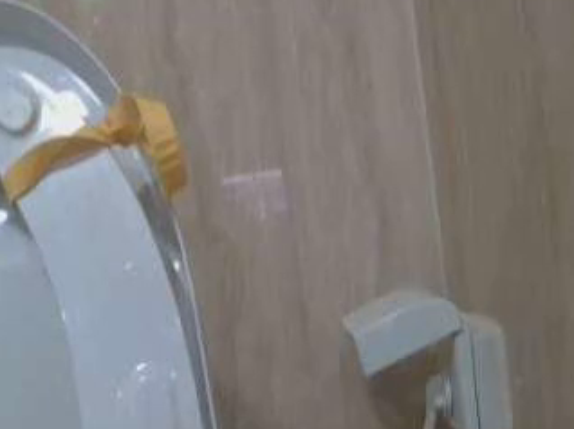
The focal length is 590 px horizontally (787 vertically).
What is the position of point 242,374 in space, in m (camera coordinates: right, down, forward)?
(-0.054, 0.146, 0.704)

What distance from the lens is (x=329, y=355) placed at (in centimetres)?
71.1

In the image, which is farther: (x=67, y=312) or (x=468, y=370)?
(x=468, y=370)

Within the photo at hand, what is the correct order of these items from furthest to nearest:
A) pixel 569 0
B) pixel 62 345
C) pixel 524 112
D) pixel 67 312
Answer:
pixel 524 112, pixel 569 0, pixel 62 345, pixel 67 312

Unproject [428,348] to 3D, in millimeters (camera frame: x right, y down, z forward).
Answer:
(167, 120, 692)

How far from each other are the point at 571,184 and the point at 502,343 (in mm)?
138

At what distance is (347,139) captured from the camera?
73.8cm

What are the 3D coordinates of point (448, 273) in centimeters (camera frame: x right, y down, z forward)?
(19.8, 5.5, 72.9)

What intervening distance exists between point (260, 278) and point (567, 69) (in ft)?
1.213

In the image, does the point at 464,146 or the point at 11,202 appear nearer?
the point at 11,202

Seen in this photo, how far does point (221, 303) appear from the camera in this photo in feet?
2.333

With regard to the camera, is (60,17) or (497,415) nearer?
(497,415)

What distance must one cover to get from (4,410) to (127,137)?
0.187 metres

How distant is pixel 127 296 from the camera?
1.290ft

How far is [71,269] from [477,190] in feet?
1.613

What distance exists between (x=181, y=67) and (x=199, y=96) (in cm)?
3.5

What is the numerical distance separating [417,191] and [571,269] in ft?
0.758

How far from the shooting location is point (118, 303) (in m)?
0.392

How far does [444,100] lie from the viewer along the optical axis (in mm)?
744

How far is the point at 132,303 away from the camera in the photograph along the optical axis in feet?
1.282

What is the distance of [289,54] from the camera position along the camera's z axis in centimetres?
74.4

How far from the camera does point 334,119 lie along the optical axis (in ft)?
2.427

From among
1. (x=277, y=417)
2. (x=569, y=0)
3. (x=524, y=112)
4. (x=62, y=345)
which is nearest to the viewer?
(x=62, y=345)
